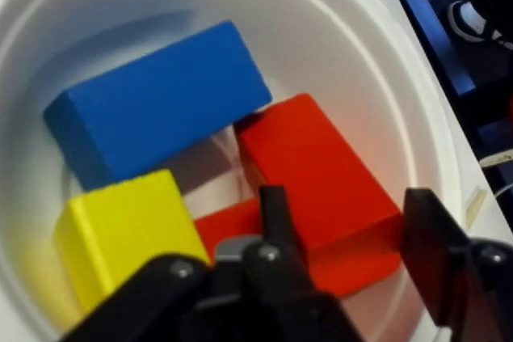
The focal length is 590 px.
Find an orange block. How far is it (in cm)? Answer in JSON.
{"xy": [298, 154], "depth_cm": 18.3}
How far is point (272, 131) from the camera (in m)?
0.19
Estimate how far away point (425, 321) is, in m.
0.17
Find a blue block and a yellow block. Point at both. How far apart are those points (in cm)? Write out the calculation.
Blue block: pixel (154, 106), depth ≈ 16.8 cm
Yellow block: pixel (125, 223), depth ≈ 14.8 cm
Gap across the image ≈ 3.1 cm
Depth gap = 16.8 - 14.8 = 2.0 cm
Straight-line distance = √(gap across the image² + depth gap²) = √(3.1² + 2.0²) = 3.7 cm
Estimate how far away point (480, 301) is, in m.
0.11
